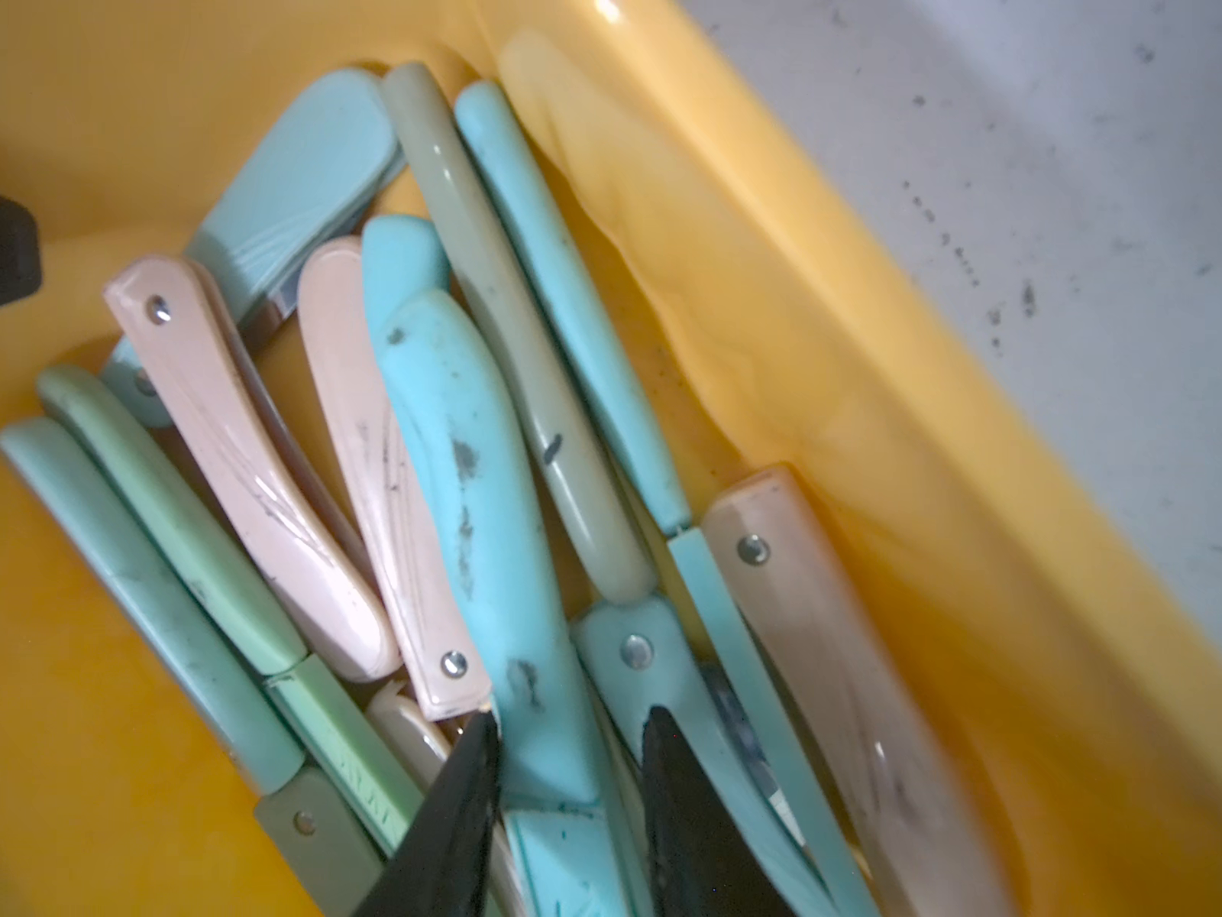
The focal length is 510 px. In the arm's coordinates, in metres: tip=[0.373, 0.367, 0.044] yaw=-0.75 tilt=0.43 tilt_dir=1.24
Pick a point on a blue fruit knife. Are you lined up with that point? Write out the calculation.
Blue fruit knife: pixel (463, 492)
Spot straight below the gripper: (566, 743)
Offset right in the picture ~ -0.016 m
Offset up in the picture ~ 0.045 m
Picture right, in the arm's axes = (cos(yaw), sin(yaw)) = (cos(-0.75), sin(-0.75)) = (0.732, -0.682)
Picture up, in the arm's axes = (-sin(yaw), cos(yaw)) = (0.682, 0.732)
Move = offset right * picture right + offset up * picture up = -0.016 * (0.732, -0.682) + 0.045 * (0.682, 0.732) = (0.019, 0.044) m
Goal = tip + move = (0.373, 0.367) + (0.019, 0.044) = (0.392, 0.411) m
Length of the move = sqrt(0.019**2 + 0.044**2) = 0.048 m
Lined up (within 0.02 m)? 0.048 >= 0.02, so no
